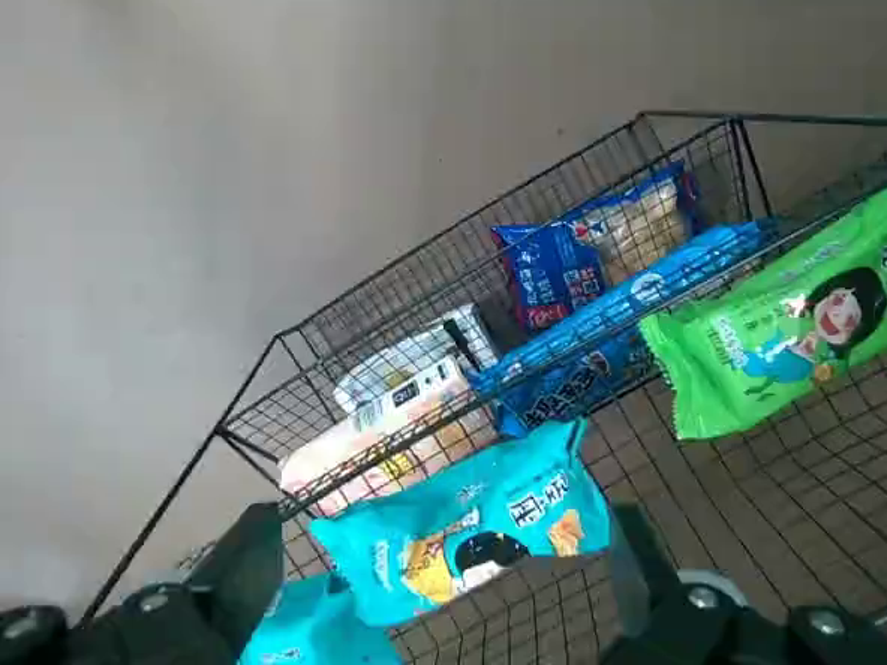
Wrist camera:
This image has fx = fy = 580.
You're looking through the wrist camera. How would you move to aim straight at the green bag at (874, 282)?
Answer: Right: 6 inches, up: 2 inches.
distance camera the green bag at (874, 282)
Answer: Roughly 8 inches.
